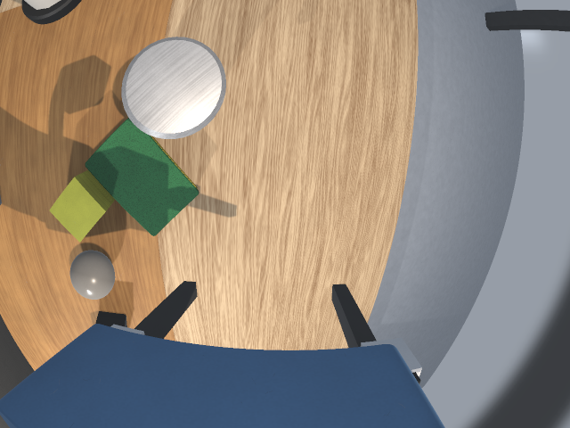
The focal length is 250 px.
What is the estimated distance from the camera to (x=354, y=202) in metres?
0.38

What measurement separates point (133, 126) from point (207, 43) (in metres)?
0.12

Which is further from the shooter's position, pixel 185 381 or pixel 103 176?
pixel 103 176

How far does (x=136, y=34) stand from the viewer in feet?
0.60

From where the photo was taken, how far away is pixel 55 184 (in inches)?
7.63

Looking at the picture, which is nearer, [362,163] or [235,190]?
[235,190]

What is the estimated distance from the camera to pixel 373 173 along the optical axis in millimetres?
379

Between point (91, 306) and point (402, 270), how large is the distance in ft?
6.03

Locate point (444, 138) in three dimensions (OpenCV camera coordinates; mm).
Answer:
(1131, -532, 1451)

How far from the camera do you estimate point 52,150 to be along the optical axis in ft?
0.59

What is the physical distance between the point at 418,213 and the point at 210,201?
1603 millimetres

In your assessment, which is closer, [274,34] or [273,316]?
[274,34]

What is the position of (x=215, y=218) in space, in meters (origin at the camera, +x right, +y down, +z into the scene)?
(-0.085, 0.005, 0.294)

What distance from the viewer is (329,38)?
10.88 inches

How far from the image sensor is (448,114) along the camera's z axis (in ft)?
4.60

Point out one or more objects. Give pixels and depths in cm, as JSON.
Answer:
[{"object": "ball", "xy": [92, 275], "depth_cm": 19.8}, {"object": "sponge", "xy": [142, 176], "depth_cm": 21.8}, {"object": "block", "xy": [81, 204], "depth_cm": 18.0}, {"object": "can", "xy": [174, 87], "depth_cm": 13.8}]

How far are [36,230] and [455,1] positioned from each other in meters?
2.61

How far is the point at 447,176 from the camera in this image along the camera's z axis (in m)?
1.59
